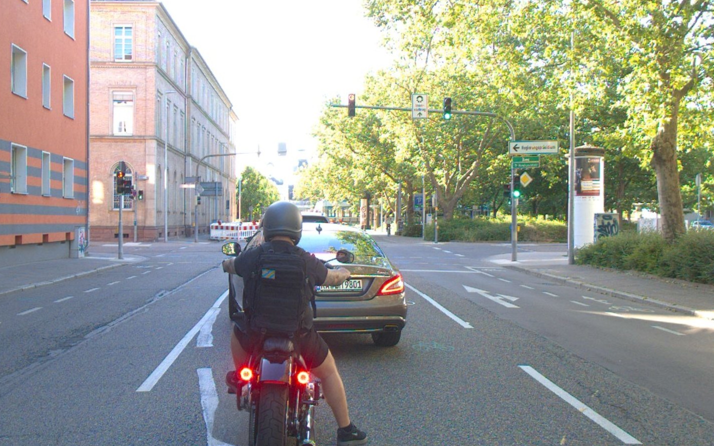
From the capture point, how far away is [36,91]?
2483 cm

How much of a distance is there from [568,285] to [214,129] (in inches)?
2325

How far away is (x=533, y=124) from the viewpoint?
165 feet

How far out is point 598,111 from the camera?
175ft

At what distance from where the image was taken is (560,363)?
8.89 metres

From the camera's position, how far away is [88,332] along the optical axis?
11.1 m

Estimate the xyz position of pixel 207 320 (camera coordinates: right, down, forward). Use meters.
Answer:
(-2.28, 1.41, 12.18)

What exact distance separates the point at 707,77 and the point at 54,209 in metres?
20.8

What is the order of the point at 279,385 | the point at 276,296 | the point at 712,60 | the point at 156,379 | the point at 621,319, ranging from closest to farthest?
the point at 279,385 → the point at 276,296 → the point at 156,379 → the point at 621,319 → the point at 712,60

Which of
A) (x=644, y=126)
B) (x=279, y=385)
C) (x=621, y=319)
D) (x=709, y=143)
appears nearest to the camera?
(x=279, y=385)

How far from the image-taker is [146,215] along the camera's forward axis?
47.6 m

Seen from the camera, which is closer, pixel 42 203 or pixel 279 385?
pixel 279 385

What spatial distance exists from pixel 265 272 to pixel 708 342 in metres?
7.89

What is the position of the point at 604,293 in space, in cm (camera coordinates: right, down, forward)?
(558, 151, 1849)

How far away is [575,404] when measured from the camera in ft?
22.6

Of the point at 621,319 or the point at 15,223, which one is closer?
the point at 621,319

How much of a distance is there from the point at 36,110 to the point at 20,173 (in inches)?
83.0

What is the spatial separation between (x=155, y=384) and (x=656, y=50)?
17.9m

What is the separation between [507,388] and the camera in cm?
748

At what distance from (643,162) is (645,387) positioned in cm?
2065

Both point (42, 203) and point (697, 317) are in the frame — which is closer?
point (697, 317)

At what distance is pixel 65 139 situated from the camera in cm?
2781

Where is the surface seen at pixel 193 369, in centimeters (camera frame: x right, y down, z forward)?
(-166, 143, 816)
